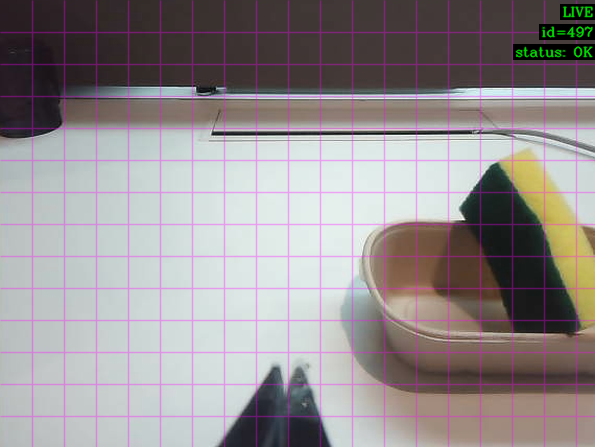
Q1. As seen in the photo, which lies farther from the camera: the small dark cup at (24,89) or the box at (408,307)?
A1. Between the small dark cup at (24,89) and the box at (408,307), the more distant from the lens is the small dark cup.

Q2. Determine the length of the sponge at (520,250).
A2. Measured end to end, the sponge at (520,250) is approximately 10.3 cm.

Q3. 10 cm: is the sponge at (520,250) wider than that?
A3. nope

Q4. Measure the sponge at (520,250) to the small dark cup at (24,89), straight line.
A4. The sponge at (520,250) and the small dark cup at (24,89) sit about 55.9 cm from each other.

